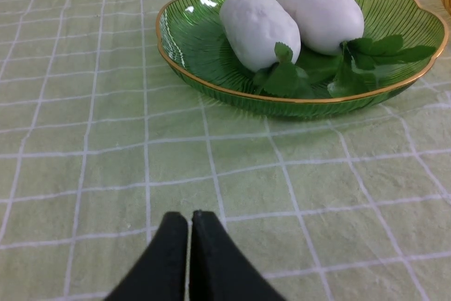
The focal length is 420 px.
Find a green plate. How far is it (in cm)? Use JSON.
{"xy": [193, 46], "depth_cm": 41.1}
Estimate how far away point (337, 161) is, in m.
0.296
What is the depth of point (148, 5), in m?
0.516
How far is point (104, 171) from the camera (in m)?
0.306
